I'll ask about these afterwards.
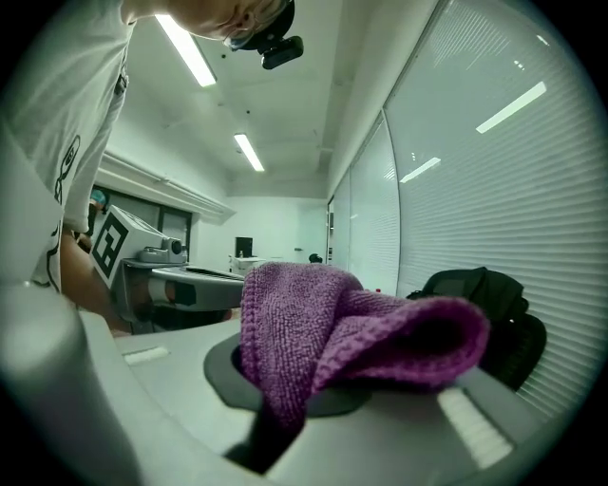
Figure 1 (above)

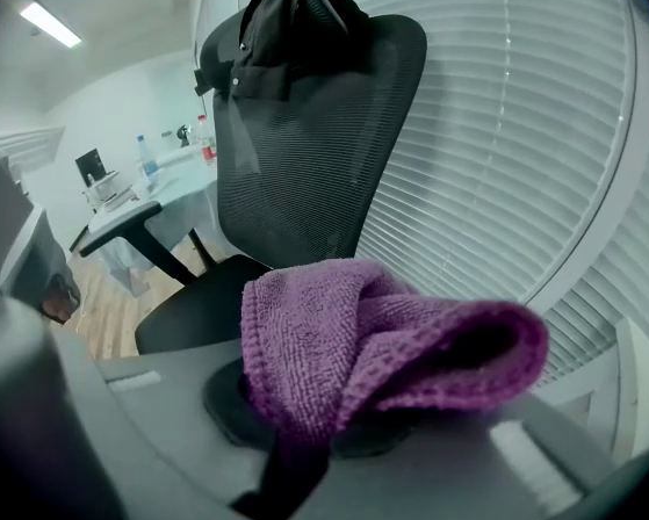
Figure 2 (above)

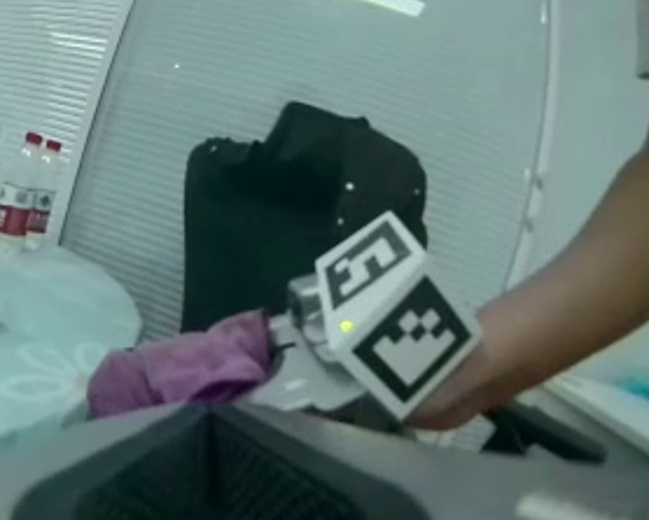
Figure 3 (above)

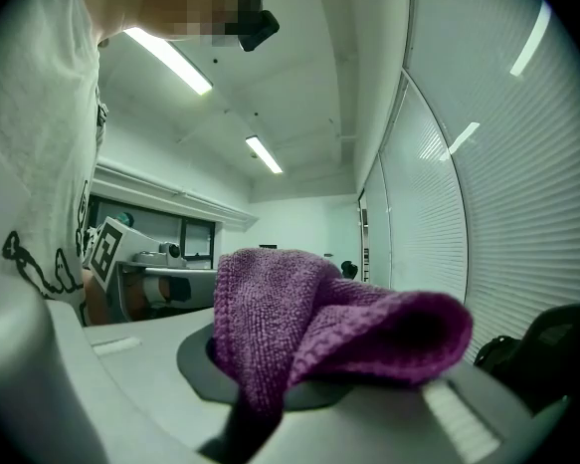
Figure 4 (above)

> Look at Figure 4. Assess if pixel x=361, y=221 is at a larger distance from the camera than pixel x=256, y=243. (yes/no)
No.
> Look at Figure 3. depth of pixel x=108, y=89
About 2.4 ft.
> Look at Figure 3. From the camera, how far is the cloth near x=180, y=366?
About 0.7 ft.
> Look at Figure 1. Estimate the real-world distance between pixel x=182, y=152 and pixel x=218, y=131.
About 3.0 ft.
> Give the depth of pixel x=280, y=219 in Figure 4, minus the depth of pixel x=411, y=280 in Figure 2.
13.3 ft.
